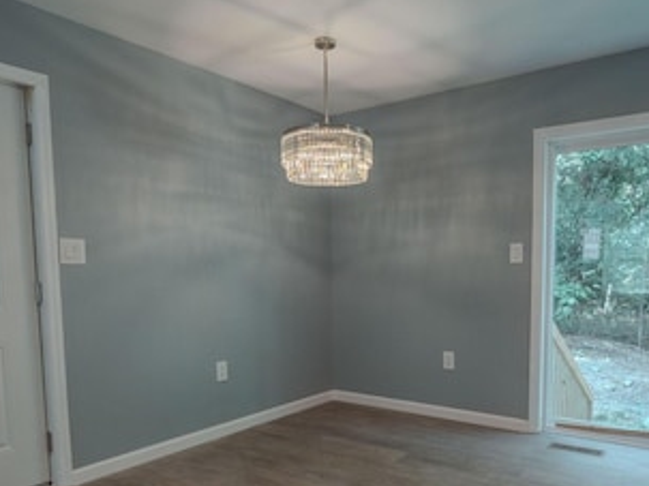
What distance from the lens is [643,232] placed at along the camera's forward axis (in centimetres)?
314

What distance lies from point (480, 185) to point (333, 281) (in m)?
1.49

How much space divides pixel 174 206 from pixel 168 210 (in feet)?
0.18

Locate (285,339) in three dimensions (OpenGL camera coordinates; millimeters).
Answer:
(-293, -798, -4006)

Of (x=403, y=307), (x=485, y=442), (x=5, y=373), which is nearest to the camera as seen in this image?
(x=5, y=373)

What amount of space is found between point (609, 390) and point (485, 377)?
82 centimetres

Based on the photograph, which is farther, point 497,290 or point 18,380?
point 497,290

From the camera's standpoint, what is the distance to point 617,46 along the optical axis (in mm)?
3087

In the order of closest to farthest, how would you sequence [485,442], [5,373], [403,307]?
[5,373] → [485,442] → [403,307]

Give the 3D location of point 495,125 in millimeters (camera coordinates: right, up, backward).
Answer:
(1196, 766, -3650)

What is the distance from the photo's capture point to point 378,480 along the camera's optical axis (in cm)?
262

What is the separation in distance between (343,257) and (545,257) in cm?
166

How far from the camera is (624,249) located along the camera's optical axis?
10.5 ft

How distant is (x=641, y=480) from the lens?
8.08 feet

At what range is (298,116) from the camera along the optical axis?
427 cm

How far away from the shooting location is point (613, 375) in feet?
10.5

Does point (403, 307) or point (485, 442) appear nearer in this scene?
point (485, 442)

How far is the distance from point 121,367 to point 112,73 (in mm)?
1621

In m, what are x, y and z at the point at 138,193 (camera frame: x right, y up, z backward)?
(-1.06, 0.24, -3.13)

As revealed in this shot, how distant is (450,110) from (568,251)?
4.32ft

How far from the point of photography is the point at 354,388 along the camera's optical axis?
4.29 metres

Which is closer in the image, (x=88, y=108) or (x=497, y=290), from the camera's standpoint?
(x=88, y=108)

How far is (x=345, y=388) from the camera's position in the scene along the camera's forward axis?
4344 millimetres
